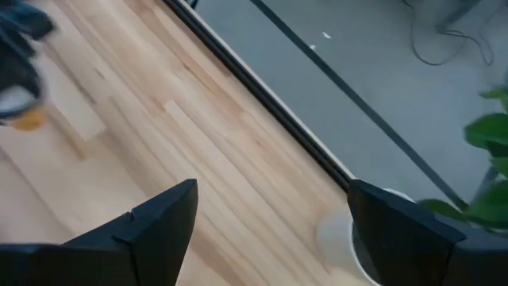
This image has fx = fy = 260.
how much further forward from the jaw tips to the white pot at pixel column 341, row 239
Report lengths in inches.
Approximately 7.4 in
Is the white pot at pixel column 341, row 239 on the gripper's right or left side?
Right
